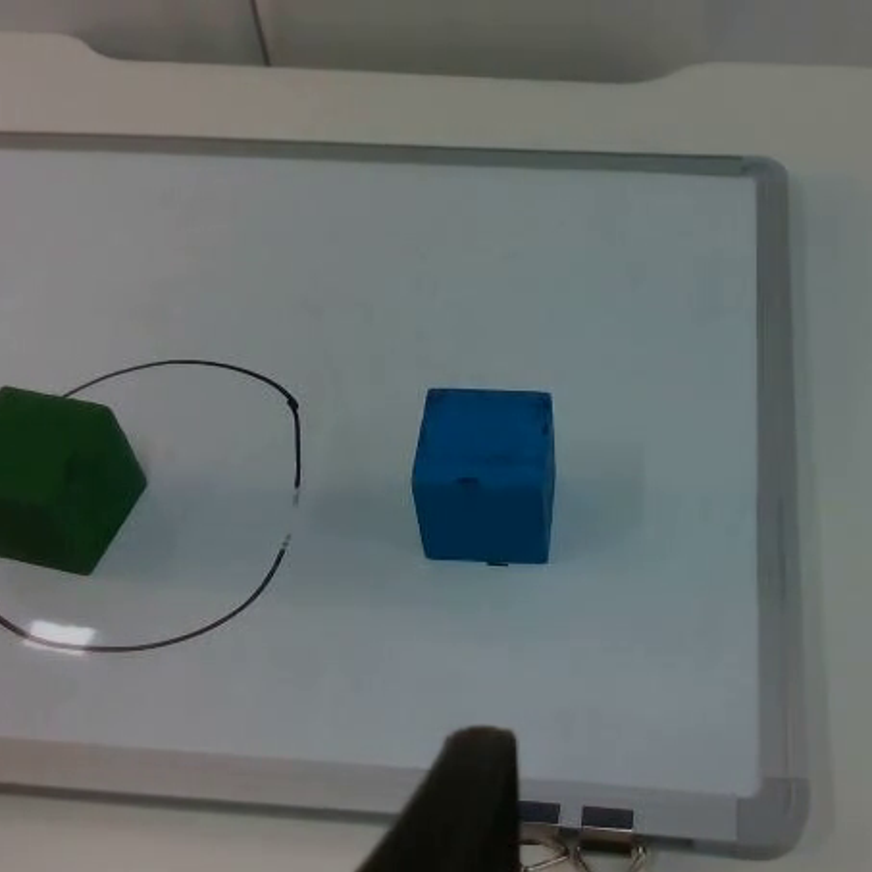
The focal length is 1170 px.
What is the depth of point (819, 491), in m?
0.495
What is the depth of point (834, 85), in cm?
69.7
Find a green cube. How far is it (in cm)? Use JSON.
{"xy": [43, 478], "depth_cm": 43.8}
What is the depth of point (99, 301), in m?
0.580
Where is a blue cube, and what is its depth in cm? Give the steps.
Pixel: (487, 478)
Edges: (479, 560), (486, 389)
Apparent span = √((486 - 479)² + (560 - 389)²) = 171 px
True span ≈ 6.7 cm
Depth = focal length · true span / apparent span = 1170 · 6.7 / 171 = 45.8 cm
